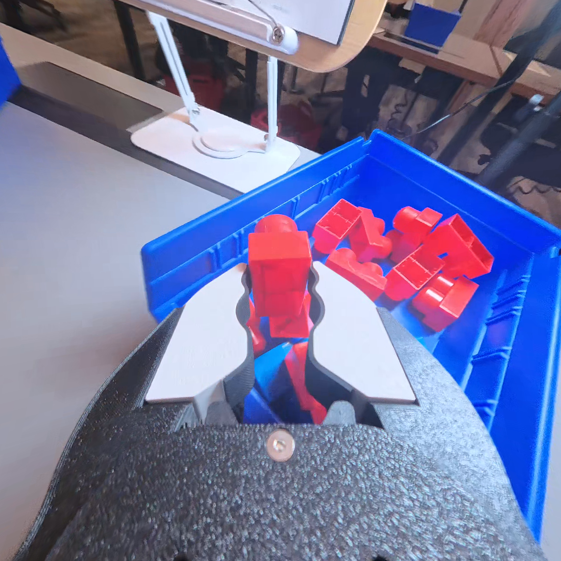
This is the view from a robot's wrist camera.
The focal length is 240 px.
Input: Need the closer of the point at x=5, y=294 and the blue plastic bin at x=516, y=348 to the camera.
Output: the blue plastic bin at x=516, y=348
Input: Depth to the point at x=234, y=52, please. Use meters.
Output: 2.278 m
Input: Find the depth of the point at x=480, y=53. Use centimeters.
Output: 120.1 cm
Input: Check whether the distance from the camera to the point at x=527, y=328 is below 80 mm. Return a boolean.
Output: false
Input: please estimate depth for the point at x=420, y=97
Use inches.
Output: 55.0 in
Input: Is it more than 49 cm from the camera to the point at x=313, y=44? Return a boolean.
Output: false
